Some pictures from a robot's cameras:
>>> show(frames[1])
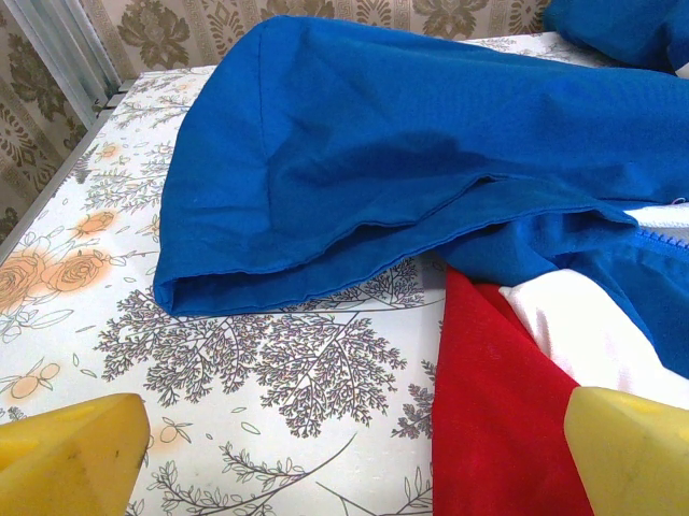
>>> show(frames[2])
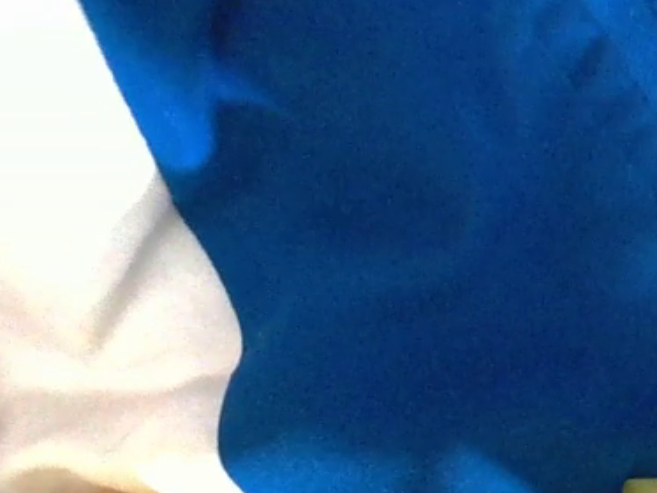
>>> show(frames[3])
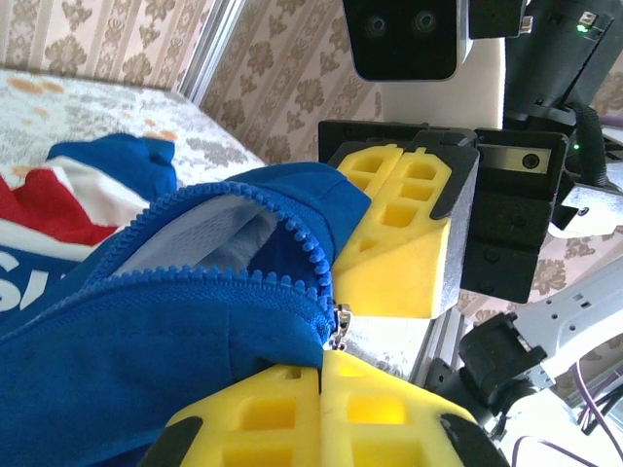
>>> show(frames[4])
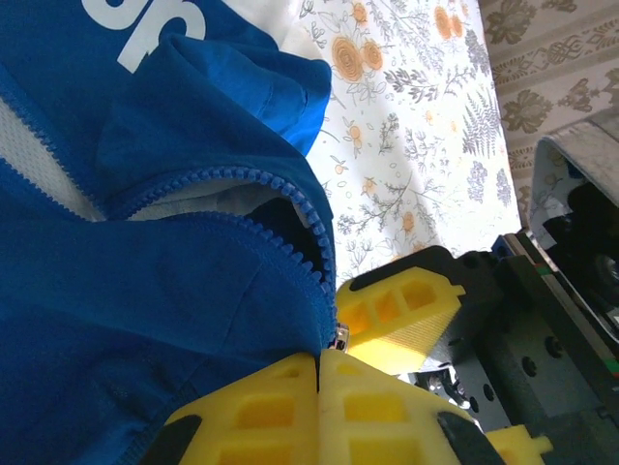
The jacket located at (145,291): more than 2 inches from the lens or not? yes
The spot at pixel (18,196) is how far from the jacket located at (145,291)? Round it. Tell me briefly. Best guess: 3 inches.
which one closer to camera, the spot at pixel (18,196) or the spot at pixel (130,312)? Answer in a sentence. The nearer one is the spot at pixel (130,312).
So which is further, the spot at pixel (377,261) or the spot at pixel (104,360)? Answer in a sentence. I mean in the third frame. The spot at pixel (377,261) is more distant.
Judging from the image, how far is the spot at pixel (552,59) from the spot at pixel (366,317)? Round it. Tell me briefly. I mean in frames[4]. Approximately 24 inches.
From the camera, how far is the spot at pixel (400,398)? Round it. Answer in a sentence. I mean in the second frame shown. The spot at pixel (400,398) sits about 3 inches away.
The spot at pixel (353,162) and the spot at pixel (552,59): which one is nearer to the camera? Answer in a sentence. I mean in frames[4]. The nearer one is the spot at pixel (353,162).
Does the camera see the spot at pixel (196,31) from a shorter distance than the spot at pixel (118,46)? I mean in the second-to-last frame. no
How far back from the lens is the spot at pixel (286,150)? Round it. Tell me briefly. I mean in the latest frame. Looks like 5 inches.
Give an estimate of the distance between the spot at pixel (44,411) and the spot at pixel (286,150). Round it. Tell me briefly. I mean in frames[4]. About 5 inches, straight-line.
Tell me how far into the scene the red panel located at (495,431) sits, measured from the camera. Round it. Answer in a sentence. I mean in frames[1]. It's roughly 5 inches from the lens.
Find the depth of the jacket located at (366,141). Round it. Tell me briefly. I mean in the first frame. 9 inches.
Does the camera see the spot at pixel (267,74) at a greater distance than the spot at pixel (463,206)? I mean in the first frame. yes
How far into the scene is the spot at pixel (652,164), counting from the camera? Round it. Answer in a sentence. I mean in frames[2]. The camera is 3 inches from the spot at pixel (652,164).
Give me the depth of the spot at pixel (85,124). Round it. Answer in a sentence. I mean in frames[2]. Its depth is about 3 inches.
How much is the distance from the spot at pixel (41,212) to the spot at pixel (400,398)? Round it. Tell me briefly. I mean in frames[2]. Just about 2 inches.
